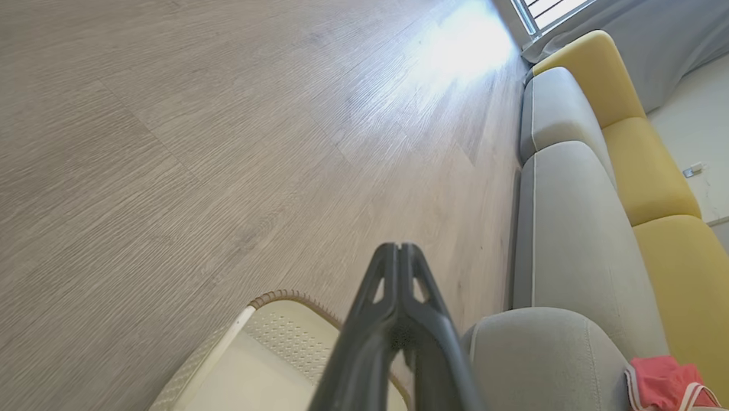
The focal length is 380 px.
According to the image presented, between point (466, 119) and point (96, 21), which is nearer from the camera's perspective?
point (96, 21)

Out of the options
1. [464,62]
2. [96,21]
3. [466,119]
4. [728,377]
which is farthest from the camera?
[464,62]

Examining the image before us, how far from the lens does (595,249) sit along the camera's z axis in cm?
103.7

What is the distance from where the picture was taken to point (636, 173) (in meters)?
1.948

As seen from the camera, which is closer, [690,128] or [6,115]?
[6,115]

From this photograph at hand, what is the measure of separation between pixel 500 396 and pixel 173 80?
0.730m

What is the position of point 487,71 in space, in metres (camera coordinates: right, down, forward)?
(0.701, -0.772, 2.082)

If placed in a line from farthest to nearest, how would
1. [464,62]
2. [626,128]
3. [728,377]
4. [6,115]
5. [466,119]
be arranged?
[626,128], [464,62], [466,119], [728,377], [6,115]

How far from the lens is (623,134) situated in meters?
2.338

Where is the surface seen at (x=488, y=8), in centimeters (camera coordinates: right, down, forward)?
(100.7, -161.5, 294.3)

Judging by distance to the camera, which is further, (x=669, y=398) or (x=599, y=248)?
(x=599, y=248)

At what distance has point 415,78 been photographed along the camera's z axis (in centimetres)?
130.1

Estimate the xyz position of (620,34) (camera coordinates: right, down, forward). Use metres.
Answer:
(2.156, -1.457, 2.892)

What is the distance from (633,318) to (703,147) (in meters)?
2.150

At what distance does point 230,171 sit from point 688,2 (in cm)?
380.0

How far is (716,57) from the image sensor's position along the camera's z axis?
2.708m

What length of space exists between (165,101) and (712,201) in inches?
101.03

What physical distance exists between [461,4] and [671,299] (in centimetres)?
195.6

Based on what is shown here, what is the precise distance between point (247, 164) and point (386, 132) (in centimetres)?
46.3

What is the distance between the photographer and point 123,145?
0.523 meters

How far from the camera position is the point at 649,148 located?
6.760 ft

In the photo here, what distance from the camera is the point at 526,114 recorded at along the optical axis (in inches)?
84.13

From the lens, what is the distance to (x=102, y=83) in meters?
0.534
